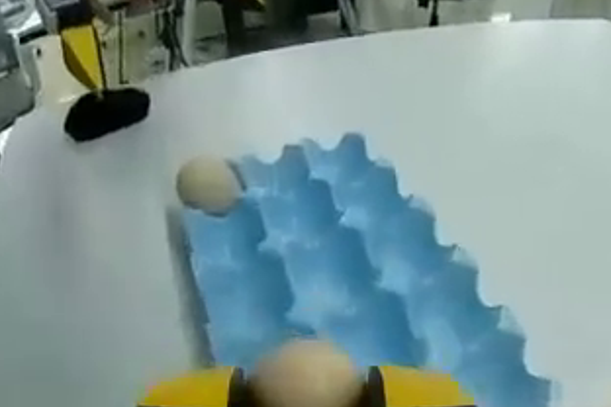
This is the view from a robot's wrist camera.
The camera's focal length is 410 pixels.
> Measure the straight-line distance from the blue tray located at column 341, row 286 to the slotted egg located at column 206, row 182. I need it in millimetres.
Just about 109 mm.
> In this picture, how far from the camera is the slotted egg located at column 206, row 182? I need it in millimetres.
I'd estimate 260 mm.
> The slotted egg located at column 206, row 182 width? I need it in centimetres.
4.3 cm
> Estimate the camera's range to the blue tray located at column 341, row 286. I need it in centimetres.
Somewhere near 21.7 cm.
